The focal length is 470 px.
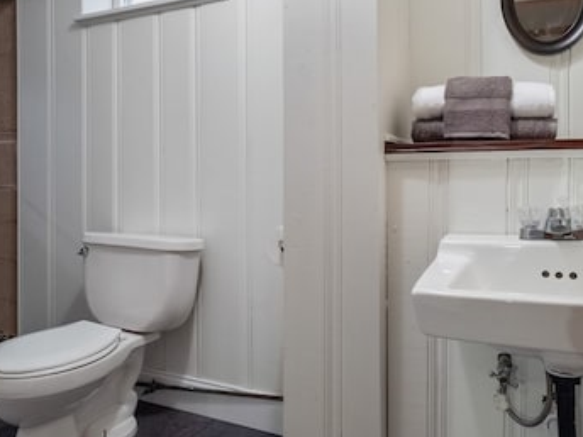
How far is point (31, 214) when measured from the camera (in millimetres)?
2242

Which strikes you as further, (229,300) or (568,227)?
(229,300)

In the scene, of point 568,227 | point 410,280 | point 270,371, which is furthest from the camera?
point 270,371

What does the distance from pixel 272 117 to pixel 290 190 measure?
51cm

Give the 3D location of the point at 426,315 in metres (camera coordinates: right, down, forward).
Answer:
(0.23, 0.16, 0.83)

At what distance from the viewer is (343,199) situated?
1200 mm

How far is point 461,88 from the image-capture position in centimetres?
113

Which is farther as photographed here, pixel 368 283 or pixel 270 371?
pixel 270 371

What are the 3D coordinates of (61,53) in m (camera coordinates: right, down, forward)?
(-1.03, -0.75, 2.07)

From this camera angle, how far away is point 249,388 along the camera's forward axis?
1.82 metres

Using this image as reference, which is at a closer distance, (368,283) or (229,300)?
(368,283)

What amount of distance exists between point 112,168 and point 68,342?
77 centimetres

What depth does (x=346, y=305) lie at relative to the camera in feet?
4.04

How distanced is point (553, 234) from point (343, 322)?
54 centimetres

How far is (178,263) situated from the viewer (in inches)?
68.5

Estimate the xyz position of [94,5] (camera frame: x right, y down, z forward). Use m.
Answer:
(-0.88, -0.95, 2.03)

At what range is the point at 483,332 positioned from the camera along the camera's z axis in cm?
80

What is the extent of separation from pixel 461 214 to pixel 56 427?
53.2 inches

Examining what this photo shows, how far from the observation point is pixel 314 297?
126 cm

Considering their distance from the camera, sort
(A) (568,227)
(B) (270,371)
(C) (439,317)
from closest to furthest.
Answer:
(C) (439,317)
(A) (568,227)
(B) (270,371)

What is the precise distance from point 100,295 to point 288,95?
110 cm

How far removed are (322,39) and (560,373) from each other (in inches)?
35.5

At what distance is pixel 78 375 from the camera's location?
1.44 m
